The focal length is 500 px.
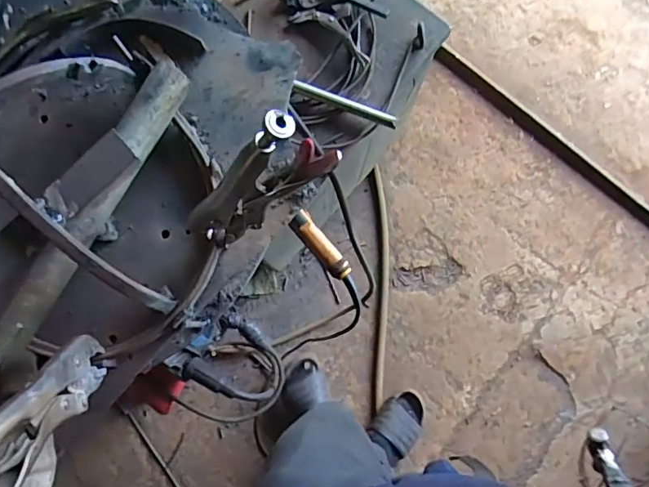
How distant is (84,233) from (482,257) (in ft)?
3.438

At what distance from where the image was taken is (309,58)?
80.5 centimetres

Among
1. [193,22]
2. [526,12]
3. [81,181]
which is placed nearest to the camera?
[81,181]

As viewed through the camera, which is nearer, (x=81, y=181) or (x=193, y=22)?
(x=81, y=181)

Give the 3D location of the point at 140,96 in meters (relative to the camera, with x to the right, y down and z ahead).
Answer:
(-0.149, -0.119, 0.404)

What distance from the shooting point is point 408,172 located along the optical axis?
50.98 inches

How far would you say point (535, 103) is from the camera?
1332 mm

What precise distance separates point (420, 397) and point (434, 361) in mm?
93

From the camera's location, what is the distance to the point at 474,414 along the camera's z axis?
1.194 meters

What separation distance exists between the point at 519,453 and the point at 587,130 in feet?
2.719

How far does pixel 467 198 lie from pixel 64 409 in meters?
1.134

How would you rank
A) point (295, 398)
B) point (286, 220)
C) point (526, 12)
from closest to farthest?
point (286, 220)
point (295, 398)
point (526, 12)

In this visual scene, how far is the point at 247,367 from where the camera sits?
121.0 cm

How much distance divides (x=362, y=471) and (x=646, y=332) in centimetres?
100.5

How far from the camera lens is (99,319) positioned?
16.49 inches

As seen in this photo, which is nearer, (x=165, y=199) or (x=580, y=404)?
(x=165, y=199)

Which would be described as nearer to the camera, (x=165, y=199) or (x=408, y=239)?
(x=165, y=199)

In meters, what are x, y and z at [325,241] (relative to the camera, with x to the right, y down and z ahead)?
(0.001, -0.003, 0.714)

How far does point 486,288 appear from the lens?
4.098 feet

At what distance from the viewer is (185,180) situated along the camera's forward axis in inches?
17.20

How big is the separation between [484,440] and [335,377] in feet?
1.249

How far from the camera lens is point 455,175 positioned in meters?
1.304

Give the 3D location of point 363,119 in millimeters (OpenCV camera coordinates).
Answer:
(61, -191, 774)
